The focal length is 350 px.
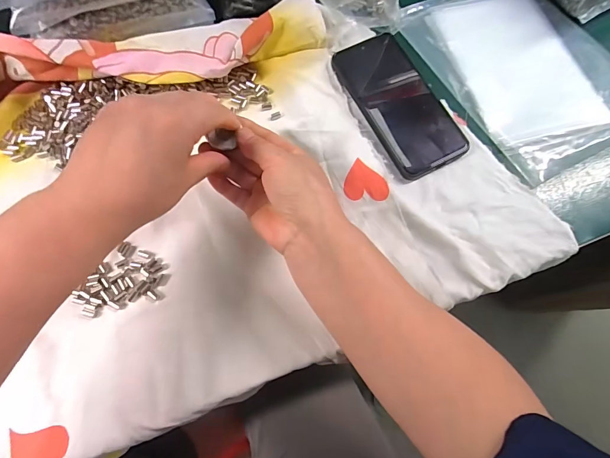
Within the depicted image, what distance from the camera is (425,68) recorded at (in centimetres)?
39.9

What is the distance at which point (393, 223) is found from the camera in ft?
1.070

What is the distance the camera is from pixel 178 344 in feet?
0.951

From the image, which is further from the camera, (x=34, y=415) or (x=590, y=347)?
(x=590, y=347)

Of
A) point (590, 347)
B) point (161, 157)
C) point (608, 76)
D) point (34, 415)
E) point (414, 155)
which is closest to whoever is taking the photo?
point (161, 157)

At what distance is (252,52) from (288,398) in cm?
42.1

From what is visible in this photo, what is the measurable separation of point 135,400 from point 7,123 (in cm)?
30.5

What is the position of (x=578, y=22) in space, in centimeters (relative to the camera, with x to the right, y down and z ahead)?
(32.1, -24.2, 41.0)

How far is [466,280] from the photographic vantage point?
1.032ft

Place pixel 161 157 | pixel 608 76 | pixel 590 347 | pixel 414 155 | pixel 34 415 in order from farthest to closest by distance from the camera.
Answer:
pixel 590 347, pixel 608 76, pixel 414 155, pixel 34 415, pixel 161 157

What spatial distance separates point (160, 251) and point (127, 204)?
0.399 feet

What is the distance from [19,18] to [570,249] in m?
0.560

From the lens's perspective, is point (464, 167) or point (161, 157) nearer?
point (161, 157)

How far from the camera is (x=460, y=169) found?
0.352m

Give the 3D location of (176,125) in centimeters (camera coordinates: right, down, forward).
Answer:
(-7.9, -6.3, 21.4)

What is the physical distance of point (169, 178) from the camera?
0.223 metres

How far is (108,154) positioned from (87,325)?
0.168 metres

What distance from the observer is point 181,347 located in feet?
0.949

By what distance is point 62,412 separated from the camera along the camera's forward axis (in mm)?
271

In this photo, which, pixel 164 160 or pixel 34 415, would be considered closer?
pixel 164 160

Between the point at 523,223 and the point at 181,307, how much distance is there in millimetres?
322

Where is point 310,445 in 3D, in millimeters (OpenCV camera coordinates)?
(7, 254, 410)

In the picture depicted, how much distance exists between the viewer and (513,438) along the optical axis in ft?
0.693
